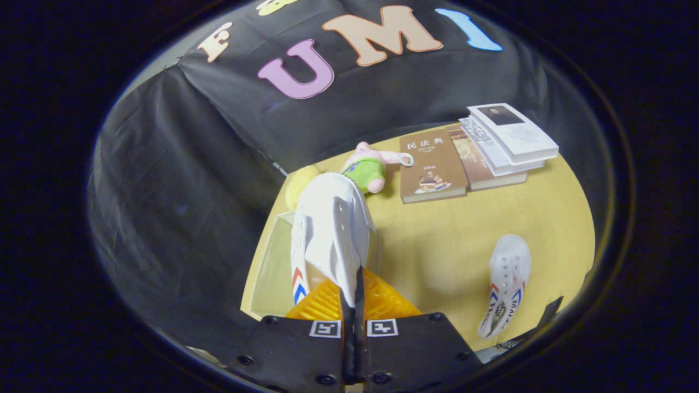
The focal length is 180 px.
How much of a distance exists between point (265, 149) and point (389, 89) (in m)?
0.74

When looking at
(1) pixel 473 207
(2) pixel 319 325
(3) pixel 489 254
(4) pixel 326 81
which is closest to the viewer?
(2) pixel 319 325

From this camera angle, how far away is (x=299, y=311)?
8.2 cm

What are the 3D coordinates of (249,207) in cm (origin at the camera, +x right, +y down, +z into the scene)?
(-54.1, 2.5, 81.9)

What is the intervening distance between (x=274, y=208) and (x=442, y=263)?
28.95 inches

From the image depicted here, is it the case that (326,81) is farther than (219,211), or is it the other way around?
(219,211)

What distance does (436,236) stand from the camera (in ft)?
1.17

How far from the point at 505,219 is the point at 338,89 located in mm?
752

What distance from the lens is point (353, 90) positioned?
0.58 meters

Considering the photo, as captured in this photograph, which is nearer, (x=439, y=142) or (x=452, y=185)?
(x=452, y=185)

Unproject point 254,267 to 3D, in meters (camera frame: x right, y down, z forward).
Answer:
(-0.394, 0.291, 0.594)

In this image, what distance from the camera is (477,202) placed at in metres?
0.35

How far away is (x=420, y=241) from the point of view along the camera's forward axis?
0.37 m

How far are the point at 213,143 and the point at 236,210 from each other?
431mm

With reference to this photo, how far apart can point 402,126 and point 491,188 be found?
0.51 meters

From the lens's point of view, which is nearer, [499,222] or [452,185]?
[499,222]

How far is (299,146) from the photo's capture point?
85.7 centimetres

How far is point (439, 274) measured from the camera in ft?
1.00

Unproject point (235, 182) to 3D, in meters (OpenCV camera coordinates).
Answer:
(-0.612, -0.127, 0.780)

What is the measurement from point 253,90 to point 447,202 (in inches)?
37.01

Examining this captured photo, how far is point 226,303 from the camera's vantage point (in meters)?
0.52

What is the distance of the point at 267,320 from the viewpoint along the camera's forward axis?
0.204ft

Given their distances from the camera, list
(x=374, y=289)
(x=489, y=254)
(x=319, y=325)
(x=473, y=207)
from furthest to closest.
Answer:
(x=473, y=207)
(x=489, y=254)
(x=374, y=289)
(x=319, y=325)
